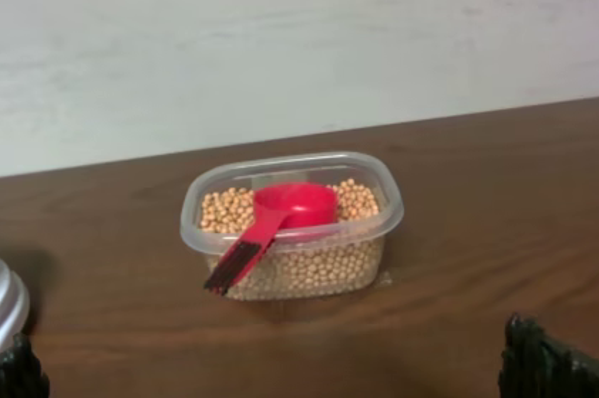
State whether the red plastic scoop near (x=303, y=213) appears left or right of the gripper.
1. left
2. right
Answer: 2
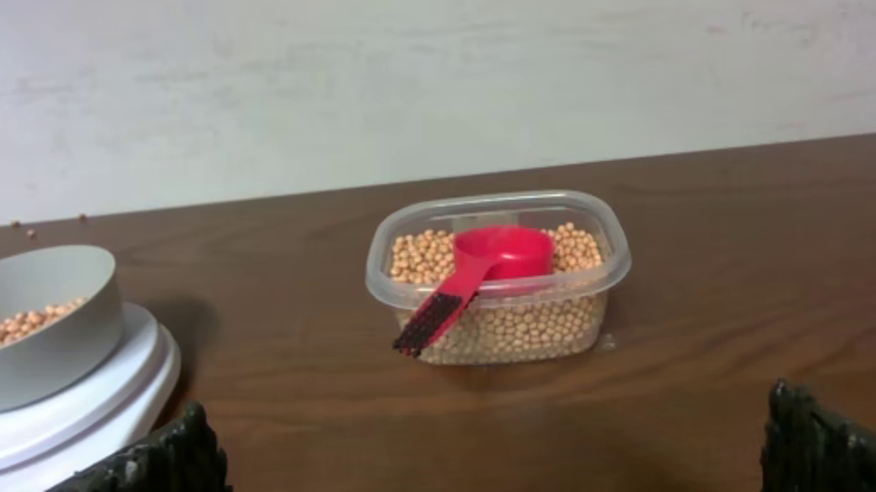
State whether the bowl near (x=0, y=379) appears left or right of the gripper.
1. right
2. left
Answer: 2
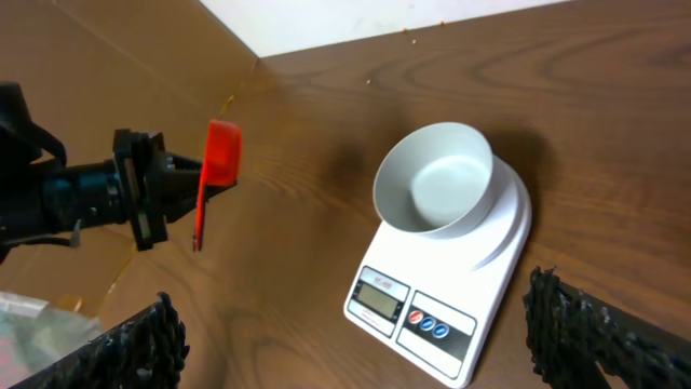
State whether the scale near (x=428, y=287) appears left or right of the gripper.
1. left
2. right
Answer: 2
